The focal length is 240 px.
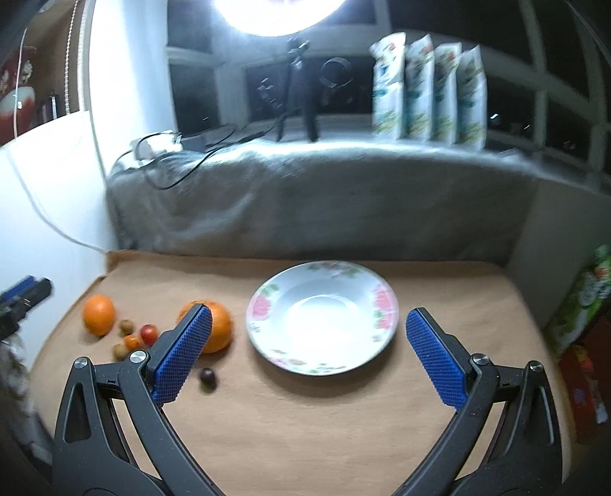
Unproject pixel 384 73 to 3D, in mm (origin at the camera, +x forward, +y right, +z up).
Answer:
(364, 153, 333)

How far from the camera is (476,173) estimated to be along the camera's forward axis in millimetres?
254

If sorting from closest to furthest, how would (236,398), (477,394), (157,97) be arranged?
1. (477,394)
2. (236,398)
3. (157,97)

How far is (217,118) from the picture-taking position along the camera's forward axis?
3.050 ft

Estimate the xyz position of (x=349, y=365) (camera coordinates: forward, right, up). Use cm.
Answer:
(20.5, 4.1, -12.2)

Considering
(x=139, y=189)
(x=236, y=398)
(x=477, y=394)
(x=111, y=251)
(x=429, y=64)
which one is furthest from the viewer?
(x=111, y=251)

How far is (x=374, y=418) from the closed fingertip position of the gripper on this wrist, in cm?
15.5

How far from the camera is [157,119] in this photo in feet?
1.709

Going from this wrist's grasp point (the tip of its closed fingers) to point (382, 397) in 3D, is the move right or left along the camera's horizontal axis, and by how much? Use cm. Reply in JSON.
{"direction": "right", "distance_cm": 7.5}

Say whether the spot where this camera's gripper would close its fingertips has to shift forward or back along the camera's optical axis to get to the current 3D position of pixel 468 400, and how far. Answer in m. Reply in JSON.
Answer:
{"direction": "back", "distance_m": 0.084}

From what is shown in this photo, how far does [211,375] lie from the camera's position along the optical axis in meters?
0.215

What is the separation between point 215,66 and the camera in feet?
2.590

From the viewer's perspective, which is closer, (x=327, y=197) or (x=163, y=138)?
(x=327, y=197)

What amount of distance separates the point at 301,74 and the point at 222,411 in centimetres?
49.4

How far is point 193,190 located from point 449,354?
382mm

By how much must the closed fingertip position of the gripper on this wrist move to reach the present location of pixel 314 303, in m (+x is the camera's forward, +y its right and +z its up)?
(0.179, 0.008, -0.048)

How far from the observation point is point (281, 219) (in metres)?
0.334

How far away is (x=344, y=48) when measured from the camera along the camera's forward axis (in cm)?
73.2

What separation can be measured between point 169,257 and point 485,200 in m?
0.570

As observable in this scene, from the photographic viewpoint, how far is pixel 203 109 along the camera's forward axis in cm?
83.2

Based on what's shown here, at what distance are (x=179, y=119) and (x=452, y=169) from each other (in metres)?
0.871

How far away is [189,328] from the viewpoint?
8.3cm

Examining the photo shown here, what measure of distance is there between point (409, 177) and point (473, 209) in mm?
115

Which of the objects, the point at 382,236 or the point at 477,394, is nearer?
the point at 477,394

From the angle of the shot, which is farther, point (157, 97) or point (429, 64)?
point (157, 97)

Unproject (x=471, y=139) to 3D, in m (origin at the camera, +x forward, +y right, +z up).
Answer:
(0.370, 0.343, 0.212)

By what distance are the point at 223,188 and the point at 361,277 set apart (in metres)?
0.239
